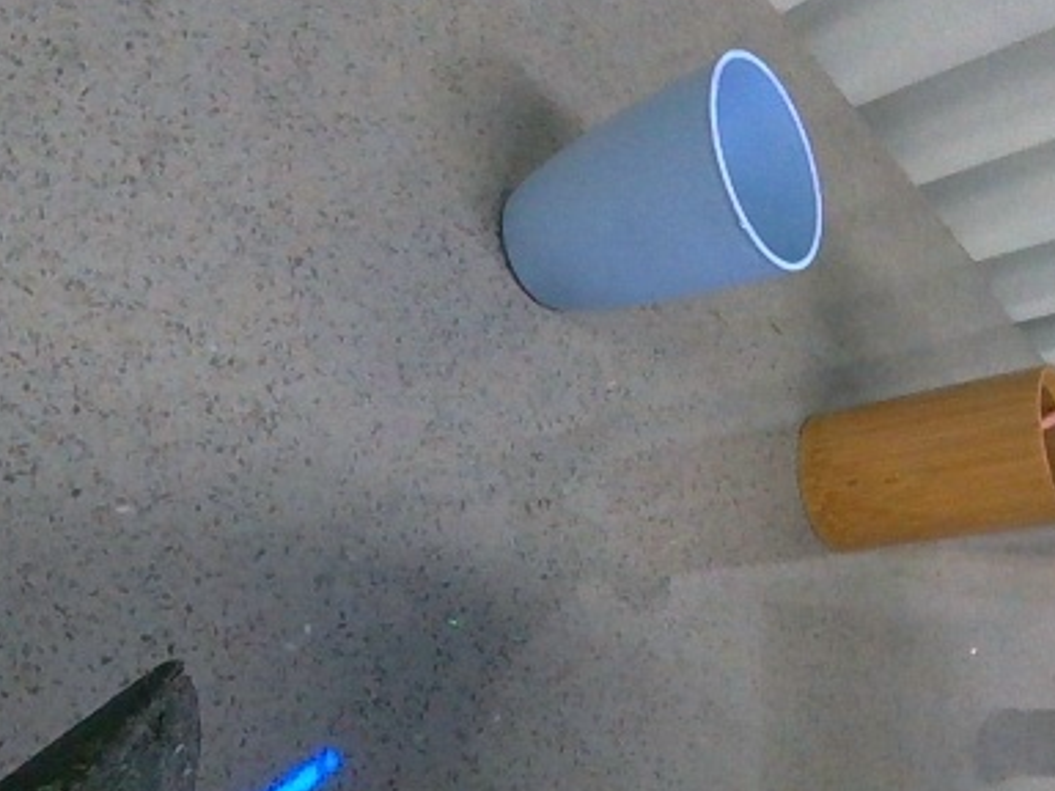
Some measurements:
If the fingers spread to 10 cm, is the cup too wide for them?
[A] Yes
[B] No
[B]
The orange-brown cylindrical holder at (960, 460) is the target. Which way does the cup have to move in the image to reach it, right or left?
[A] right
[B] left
[A]
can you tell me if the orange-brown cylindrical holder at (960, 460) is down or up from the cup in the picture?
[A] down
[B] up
[A]
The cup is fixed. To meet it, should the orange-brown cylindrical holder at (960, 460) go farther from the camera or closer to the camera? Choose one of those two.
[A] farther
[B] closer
[B]
